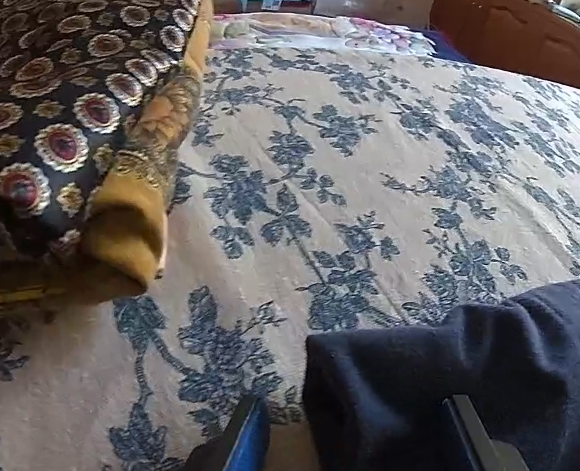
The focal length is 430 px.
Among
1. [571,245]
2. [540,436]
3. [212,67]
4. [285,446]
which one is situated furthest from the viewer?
[212,67]

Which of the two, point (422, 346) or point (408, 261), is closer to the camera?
point (422, 346)

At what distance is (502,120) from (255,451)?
0.296m

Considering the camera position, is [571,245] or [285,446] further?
[571,245]

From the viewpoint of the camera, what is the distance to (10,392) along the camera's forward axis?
117 millimetres

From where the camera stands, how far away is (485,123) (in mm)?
280

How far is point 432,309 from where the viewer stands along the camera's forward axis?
15.7cm

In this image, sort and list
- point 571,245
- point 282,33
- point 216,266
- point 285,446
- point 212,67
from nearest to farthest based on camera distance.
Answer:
point 285,446 → point 216,266 → point 571,245 → point 212,67 → point 282,33

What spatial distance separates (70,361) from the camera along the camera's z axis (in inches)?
5.04

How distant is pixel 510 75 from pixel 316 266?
0.350 metres

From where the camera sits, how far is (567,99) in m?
0.370

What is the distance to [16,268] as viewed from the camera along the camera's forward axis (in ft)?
0.384

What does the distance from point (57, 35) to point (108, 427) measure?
6.13 inches

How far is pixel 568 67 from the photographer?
127.9cm

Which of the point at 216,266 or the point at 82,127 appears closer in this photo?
the point at 82,127

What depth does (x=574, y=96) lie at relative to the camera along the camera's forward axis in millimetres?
384

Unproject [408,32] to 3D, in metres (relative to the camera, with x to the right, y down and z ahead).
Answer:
(0.381, -0.721, 1.326)

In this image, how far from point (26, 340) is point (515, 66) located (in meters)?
1.922

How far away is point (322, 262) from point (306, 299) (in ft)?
0.065

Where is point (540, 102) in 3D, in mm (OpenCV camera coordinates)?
(229, -136, 341)

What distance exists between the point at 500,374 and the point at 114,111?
0.138 m

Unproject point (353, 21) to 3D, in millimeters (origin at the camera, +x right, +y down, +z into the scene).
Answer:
(185, -733, 1306)

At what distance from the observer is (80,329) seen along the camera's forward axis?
0.137m
